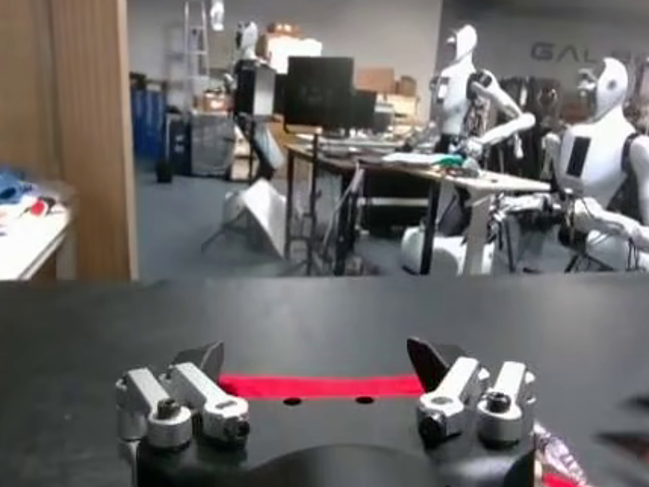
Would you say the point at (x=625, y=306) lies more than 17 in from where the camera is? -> yes
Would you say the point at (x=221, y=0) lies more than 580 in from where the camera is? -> no
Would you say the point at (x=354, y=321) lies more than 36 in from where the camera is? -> no
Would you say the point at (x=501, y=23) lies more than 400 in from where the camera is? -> no
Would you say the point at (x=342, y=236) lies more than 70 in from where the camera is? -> yes
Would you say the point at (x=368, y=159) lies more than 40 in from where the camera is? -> yes
